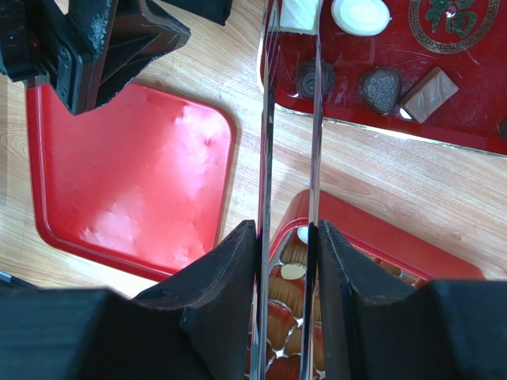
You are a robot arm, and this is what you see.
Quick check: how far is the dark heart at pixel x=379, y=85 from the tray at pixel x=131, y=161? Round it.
9 in.
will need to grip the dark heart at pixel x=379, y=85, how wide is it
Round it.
1 in.
